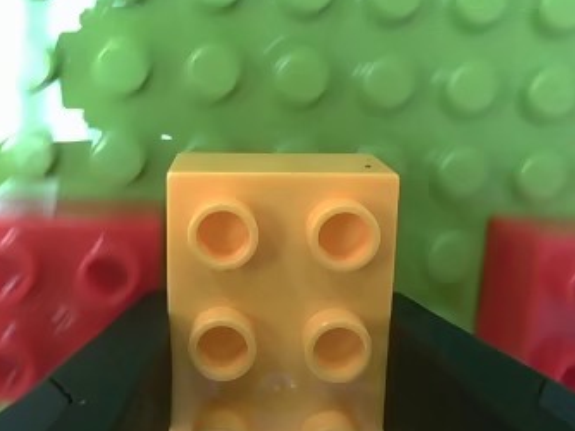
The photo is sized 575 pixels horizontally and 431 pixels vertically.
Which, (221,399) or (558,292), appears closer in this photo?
(221,399)

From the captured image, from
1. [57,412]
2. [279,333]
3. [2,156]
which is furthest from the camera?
[2,156]

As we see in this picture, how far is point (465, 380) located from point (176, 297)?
40mm

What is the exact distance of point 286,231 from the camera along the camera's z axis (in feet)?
0.31

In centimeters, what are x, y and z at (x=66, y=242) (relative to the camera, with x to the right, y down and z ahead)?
(-3.5, 0.4, 10.6)

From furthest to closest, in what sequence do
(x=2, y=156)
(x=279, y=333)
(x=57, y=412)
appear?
(x=2, y=156) → (x=279, y=333) → (x=57, y=412)

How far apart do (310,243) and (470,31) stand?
0.195 ft

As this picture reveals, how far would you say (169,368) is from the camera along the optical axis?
3.63 inches

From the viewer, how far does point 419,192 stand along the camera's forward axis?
0.438 ft

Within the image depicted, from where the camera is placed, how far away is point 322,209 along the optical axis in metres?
0.10

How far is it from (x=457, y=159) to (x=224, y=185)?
0.06 meters

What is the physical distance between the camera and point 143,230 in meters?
0.11

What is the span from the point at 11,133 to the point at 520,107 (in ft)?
0.31

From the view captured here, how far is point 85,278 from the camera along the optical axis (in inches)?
4.18

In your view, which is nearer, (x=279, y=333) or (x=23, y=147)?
(x=279, y=333)

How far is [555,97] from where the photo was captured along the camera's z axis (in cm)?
13.4

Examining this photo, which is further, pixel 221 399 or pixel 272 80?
pixel 272 80

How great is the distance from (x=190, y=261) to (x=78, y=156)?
4.0 centimetres

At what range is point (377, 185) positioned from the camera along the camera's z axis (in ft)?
0.32

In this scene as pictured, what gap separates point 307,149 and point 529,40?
4.6 centimetres

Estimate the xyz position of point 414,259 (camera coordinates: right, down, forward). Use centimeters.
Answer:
(2.4, 0.9, 13.6)

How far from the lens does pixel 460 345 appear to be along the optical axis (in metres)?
0.09

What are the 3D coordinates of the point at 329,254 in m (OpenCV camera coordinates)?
(0.006, 0.005, 0.096)
